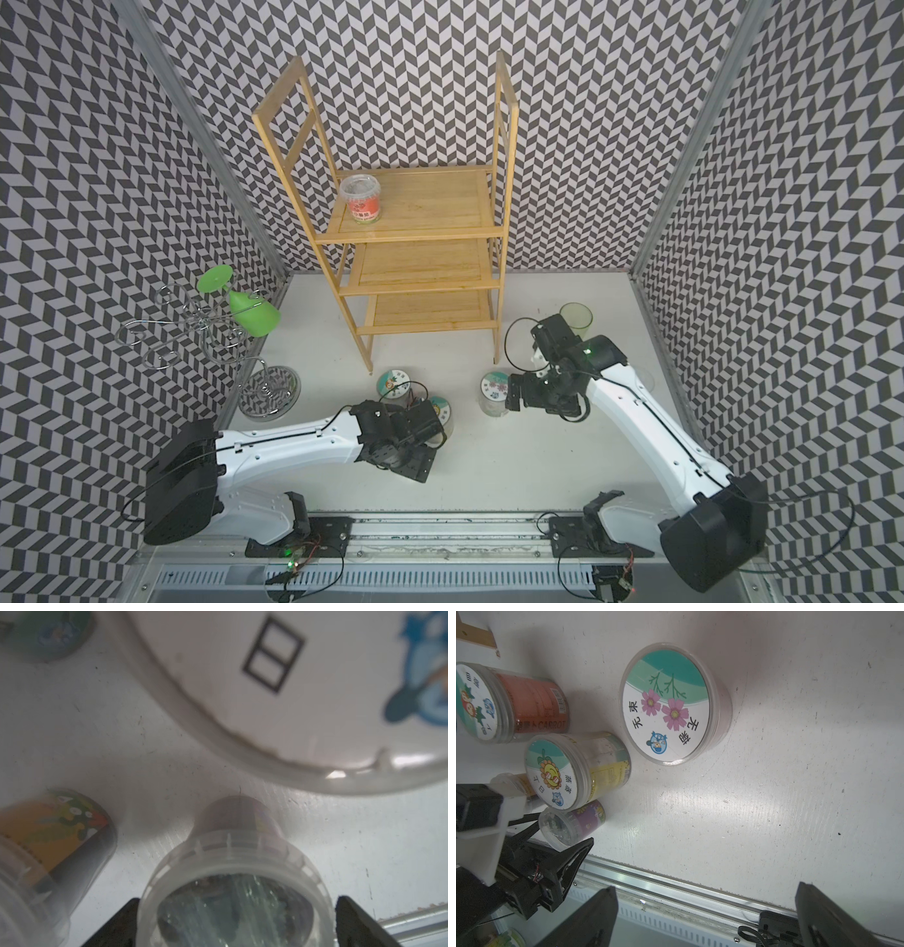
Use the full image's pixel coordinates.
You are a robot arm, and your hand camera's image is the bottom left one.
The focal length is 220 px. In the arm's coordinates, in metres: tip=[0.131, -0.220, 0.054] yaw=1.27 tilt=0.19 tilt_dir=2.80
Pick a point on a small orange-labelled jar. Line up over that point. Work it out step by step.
Small orange-labelled jar: pixel (43, 836)
Where the gripper would land: (230, 902)
Error right in the picture ~ -0.075 m
Error up in the picture ~ 0.031 m
Picture right, in the arm's axes = (cos(yaw), sin(yaw)) = (cos(1.27), sin(1.27)) = (0.296, 0.955)
Picture up, in the arm's axes = (-sin(yaw), cos(yaw)) = (-0.955, 0.296)
Move = error right * picture right + error up * picture up = -0.075 * (0.296, 0.955) + 0.031 * (-0.955, 0.296) = (-0.052, -0.062) m
Goal = tip + move = (0.131, -0.220) + (-0.052, -0.062) = (0.079, -0.282) m
Distance to move = sqrt((-0.052)**2 + (-0.062)**2) = 0.081 m
Lined up before the move (within 0.02 m)? 0.081 >= 0.02, so no
